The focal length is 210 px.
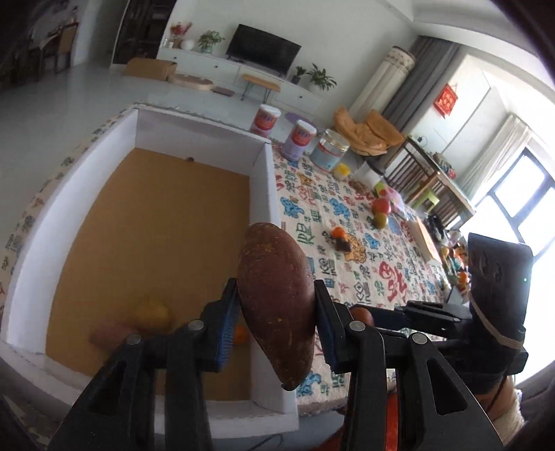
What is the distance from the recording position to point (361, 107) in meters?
2.407

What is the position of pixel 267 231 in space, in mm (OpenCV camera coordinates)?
(-4, 1, 126)

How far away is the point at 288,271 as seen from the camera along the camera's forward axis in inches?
4.13

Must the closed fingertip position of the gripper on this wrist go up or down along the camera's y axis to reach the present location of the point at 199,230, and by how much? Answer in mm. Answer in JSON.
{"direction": "up", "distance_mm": 34}

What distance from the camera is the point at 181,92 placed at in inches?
72.03

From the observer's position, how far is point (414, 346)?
0.063 metres

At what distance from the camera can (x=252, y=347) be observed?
26.2 centimetres

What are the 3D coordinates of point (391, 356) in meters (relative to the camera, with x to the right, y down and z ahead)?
(0.047, 0.051, 0.066)

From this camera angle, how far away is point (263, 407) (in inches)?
7.18

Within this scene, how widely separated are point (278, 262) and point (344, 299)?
1.106 ft

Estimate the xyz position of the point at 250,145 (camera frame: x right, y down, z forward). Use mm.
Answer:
(-52, -178, 426)

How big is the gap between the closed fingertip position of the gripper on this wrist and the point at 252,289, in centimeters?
3.0

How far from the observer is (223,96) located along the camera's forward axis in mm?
2147

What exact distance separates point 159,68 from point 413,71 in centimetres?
323.8

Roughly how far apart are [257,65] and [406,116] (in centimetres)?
202.1

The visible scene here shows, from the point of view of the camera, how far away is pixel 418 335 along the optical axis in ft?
0.224

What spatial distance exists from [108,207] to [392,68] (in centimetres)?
318.3

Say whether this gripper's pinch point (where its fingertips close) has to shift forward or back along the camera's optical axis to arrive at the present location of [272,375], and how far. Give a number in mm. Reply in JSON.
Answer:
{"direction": "forward", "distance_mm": 60}

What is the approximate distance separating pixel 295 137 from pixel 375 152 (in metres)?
1.707

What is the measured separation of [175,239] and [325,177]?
0.510 metres

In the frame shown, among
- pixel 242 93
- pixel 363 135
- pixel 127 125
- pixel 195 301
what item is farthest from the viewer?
pixel 242 93

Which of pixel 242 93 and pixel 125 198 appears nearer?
pixel 125 198

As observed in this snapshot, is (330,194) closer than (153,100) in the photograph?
Yes

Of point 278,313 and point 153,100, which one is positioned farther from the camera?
point 153,100

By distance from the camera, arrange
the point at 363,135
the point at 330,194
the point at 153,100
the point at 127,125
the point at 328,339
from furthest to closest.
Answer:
the point at 363,135 > the point at 153,100 > the point at 330,194 > the point at 127,125 > the point at 328,339

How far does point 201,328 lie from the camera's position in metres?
0.077

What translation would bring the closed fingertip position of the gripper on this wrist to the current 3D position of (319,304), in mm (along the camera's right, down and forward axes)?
(22, 3, -29)
